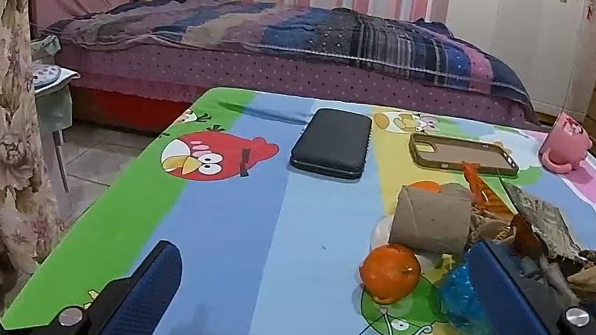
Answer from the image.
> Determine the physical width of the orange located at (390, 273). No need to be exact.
Looks like 4 cm.
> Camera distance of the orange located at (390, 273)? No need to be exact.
Around 22 cm.
